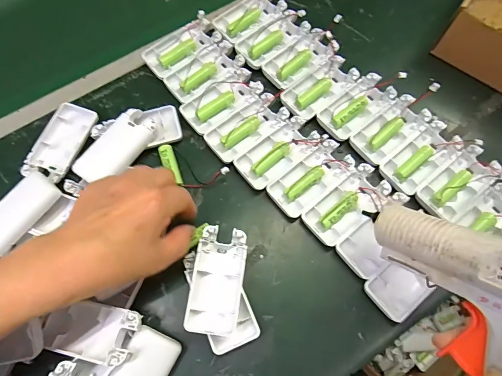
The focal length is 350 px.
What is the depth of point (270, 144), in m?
0.379
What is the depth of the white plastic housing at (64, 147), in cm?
38.9
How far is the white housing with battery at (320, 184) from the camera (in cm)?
37.5
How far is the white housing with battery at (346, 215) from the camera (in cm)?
36.5
